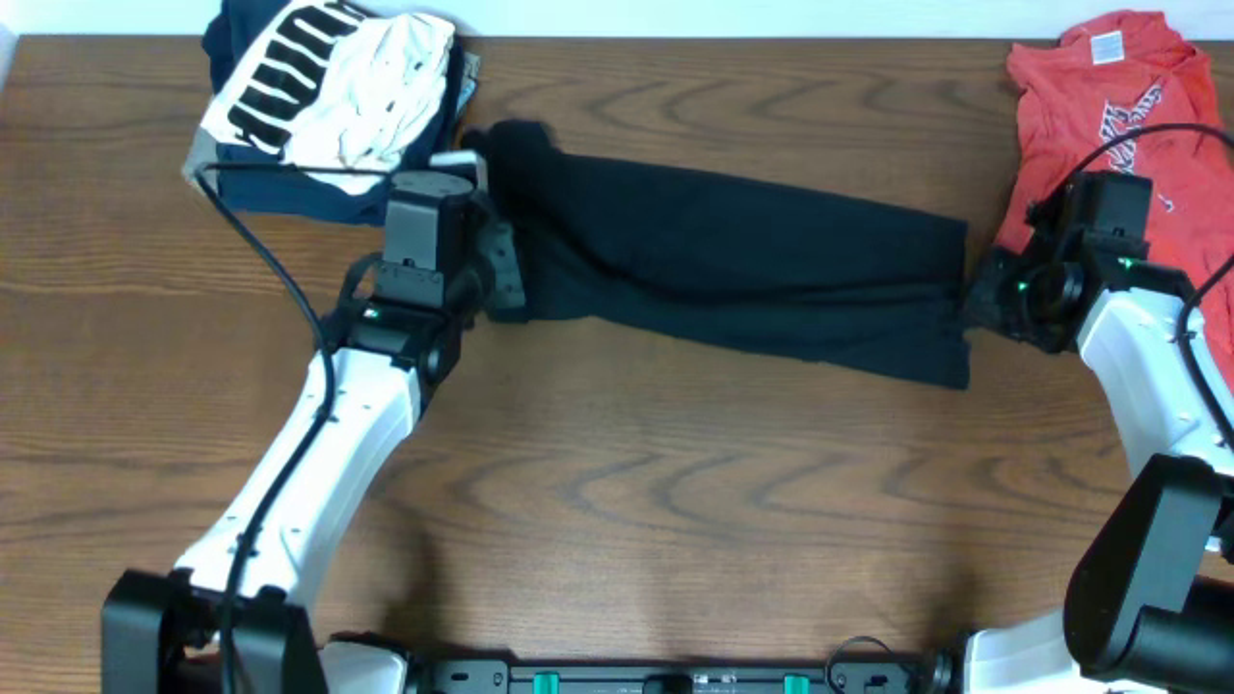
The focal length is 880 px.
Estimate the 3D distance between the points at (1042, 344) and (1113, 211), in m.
0.16
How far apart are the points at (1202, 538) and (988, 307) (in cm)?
37.6
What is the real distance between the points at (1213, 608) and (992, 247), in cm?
39.9
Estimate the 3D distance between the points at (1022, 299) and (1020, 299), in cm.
0.2
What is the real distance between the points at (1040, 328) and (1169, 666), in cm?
35.1
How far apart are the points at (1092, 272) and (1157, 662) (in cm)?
27.1
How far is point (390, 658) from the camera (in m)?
0.68
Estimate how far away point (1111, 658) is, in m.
0.45
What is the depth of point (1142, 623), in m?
0.45
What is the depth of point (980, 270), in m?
0.78
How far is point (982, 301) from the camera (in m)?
0.78
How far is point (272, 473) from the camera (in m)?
0.47
